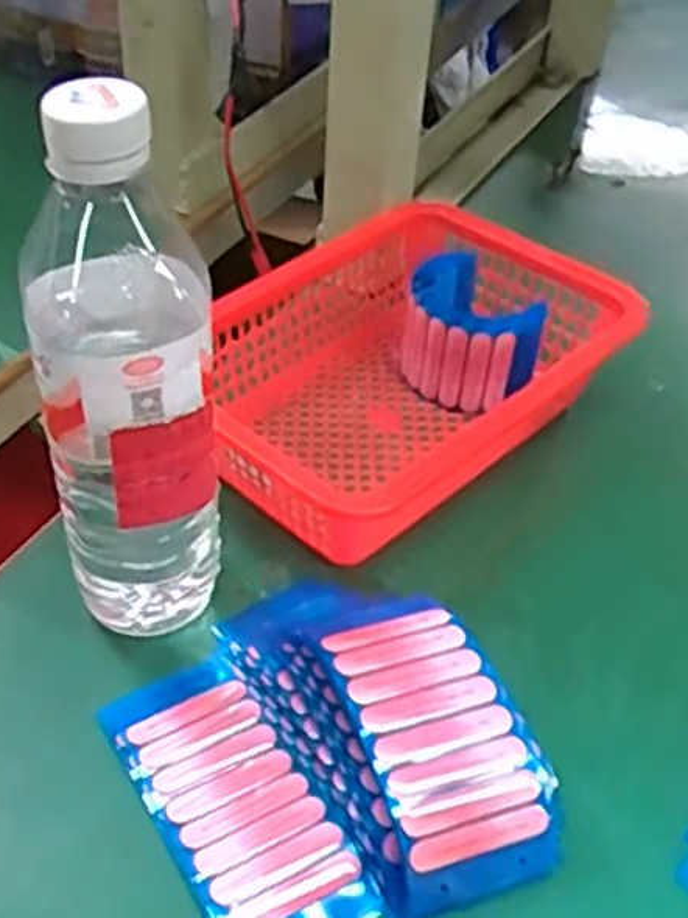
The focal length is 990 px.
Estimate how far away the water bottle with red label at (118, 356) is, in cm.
37.1
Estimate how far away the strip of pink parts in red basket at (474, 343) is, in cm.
52.8
